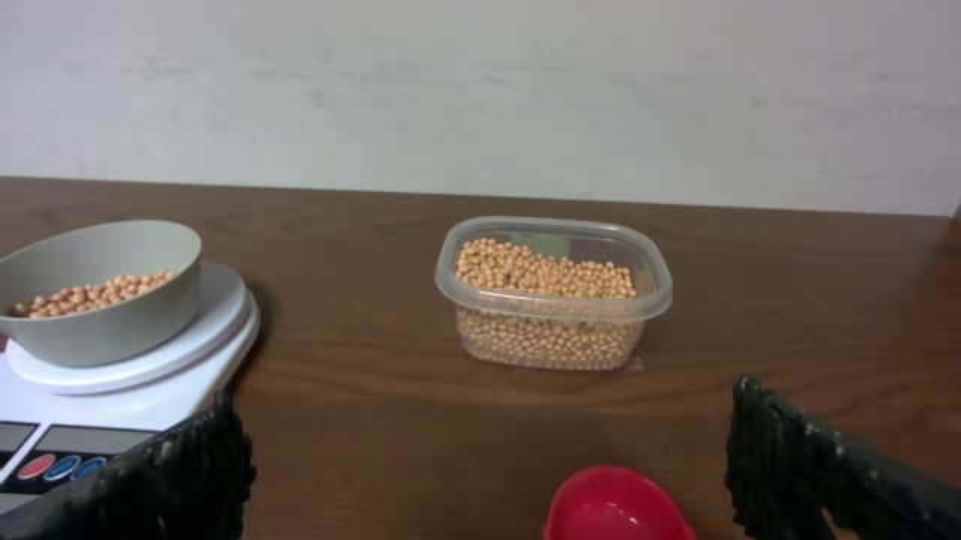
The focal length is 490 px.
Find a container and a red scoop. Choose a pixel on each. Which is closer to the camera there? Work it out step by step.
Container: pixel (526, 329), depth ≈ 32.5 cm
Red scoop: pixel (611, 504), depth ≈ 24.2 cm
Comparison: 24.2 < 32.5
Answer: red scoop
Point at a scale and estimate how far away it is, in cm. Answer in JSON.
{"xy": [81, 413], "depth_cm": 28.6}
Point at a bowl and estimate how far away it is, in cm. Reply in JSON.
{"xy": [78, 339], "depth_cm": 26.8}
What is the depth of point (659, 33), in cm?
52.2
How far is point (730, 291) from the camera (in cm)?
44.9
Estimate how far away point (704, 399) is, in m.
0.333
